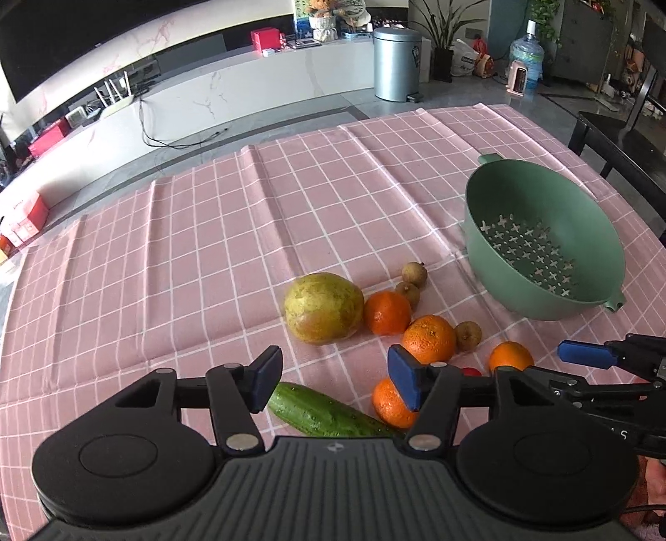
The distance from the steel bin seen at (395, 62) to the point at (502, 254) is 138.7 cm.
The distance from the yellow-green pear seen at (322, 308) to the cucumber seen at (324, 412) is 7.9 cm.
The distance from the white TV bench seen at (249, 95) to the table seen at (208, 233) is 133.4 cm.
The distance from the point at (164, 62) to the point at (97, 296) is 160.7 cm.
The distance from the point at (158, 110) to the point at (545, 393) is 168.5 cm.
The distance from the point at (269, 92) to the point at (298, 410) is 159.4 cm.
